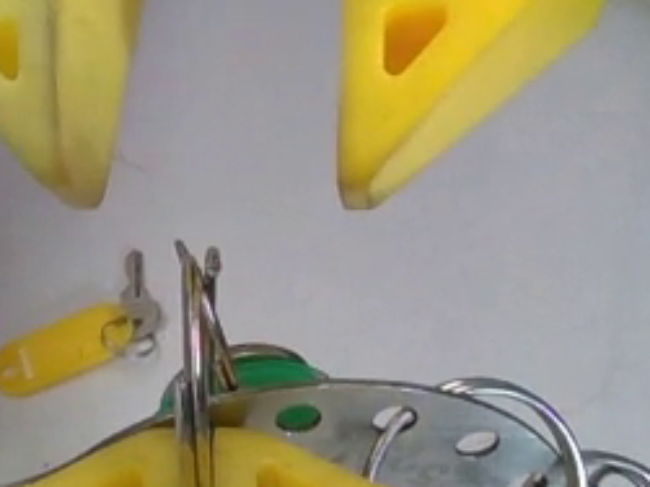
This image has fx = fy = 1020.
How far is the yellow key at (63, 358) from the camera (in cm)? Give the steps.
Physical span ~ 5.4 cm
Opposite edges: (13, 396), (148, 295)
Span in pixels = sqrt((148 - 13)**2 + (396 - 295)**2) = 169 px
Distance = focal length * physical span / span in pixels = 1020 * 5.4 / 169 = 32.6 cm
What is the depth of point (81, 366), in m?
0.321
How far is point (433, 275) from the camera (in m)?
0.329
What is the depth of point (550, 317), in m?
0.310
